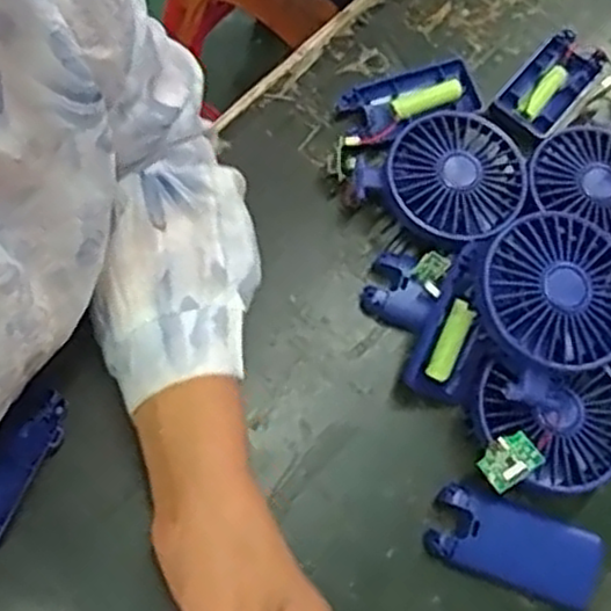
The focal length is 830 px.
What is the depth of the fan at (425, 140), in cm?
55.5
